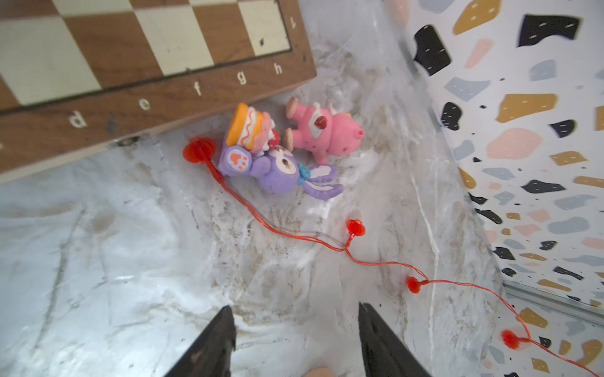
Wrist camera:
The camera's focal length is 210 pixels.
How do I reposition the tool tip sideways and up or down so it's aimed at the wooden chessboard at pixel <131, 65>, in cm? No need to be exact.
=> Left 8 centimeters, up 9 centimeters
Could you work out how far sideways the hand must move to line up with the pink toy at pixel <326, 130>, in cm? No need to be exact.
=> Right 2 centimeters
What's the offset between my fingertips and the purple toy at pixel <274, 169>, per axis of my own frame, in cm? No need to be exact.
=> Left 2 centimeters, up 4 centimeters, forward 7 centimeters
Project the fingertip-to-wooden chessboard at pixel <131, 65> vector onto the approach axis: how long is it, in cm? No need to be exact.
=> Roughly 5 centimeters
